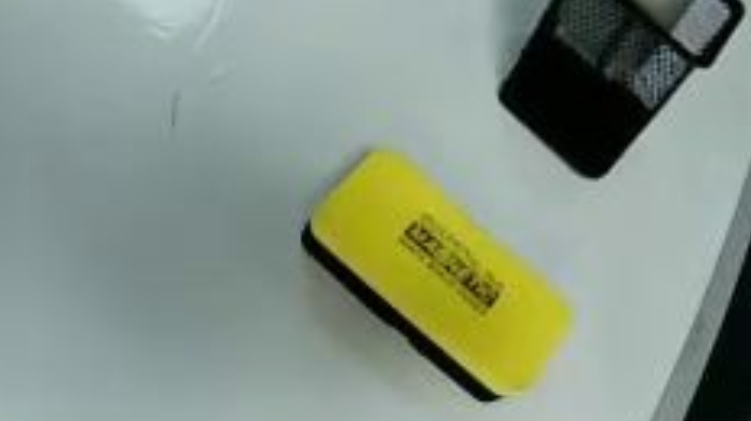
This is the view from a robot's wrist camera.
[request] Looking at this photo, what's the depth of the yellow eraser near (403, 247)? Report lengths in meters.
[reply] 0.266 m.
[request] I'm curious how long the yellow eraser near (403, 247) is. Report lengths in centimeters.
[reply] 10.9 cm.
